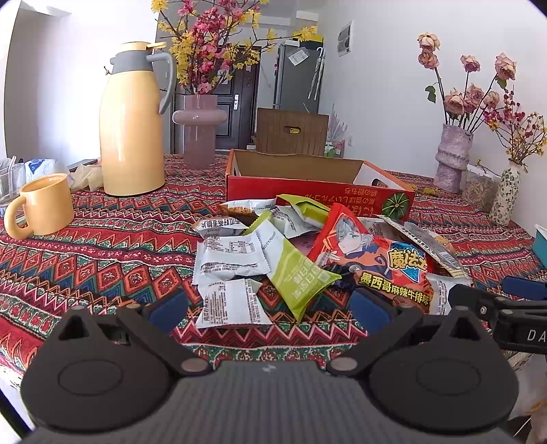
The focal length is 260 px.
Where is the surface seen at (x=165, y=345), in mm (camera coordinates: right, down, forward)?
(-30, 33, 63)

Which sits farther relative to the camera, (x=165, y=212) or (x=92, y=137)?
(x=92, y=137)

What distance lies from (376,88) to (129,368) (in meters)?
1.95

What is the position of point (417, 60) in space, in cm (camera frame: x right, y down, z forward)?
(81.3, -92.6, 100.7)

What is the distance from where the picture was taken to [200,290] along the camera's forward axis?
0.24 meters

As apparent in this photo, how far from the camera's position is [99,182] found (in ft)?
1.53

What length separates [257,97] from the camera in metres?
4.45

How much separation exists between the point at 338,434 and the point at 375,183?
55.6 cm

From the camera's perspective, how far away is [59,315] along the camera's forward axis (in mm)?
173

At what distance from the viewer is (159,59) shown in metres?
0.37

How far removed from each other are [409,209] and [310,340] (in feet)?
1.08

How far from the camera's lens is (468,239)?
0.40m

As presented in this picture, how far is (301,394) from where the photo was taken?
47mm

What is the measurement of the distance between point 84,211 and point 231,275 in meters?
0.33

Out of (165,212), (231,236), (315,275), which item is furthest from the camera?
(165,212)

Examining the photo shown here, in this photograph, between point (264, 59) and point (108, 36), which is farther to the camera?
point (264, 59)

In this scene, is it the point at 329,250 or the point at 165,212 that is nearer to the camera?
the point at 329,250

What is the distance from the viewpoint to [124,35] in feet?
6.20

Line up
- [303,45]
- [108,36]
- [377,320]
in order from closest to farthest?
[377,320] < [108,36] < [303,45]

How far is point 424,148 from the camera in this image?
1.09m

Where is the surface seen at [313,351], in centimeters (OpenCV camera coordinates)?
(3.5, 10.0, 18.8)

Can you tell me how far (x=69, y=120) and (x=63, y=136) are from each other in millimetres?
236

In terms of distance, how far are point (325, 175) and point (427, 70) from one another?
103.1 cm
